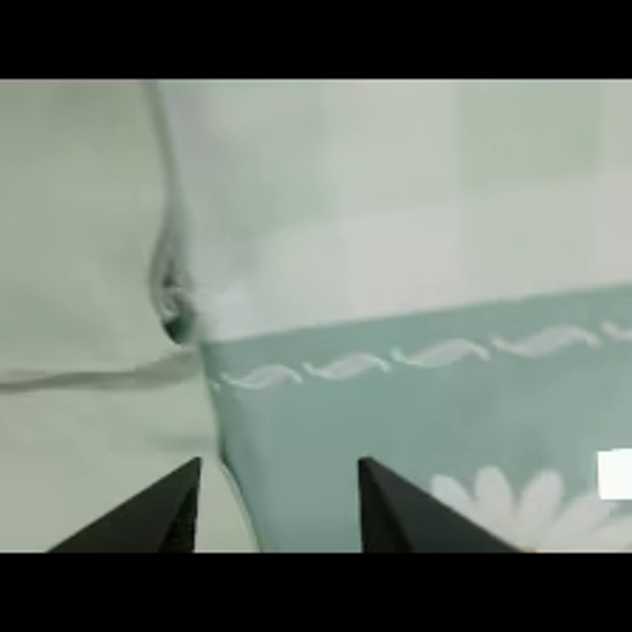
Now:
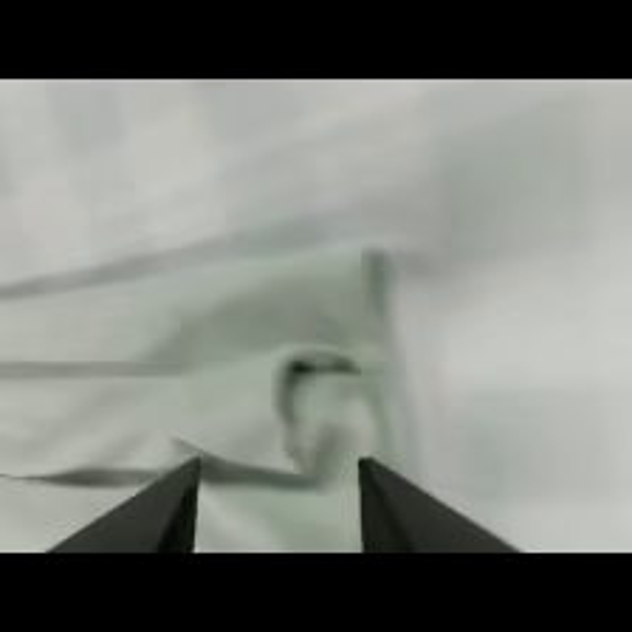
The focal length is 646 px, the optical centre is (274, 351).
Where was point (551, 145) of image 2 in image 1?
out of view
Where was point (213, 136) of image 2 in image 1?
out of view
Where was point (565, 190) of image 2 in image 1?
out of view
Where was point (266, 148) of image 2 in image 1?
out of view
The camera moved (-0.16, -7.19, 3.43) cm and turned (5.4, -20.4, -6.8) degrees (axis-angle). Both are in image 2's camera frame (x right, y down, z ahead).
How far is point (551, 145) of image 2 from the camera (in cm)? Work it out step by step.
In image 1: out of view, so can't triangulate
Depth ≈ 16.6 cm
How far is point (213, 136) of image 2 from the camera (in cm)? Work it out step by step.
In image 1: out of view, so can't triangulate
Depth ≈ 23.2 cm
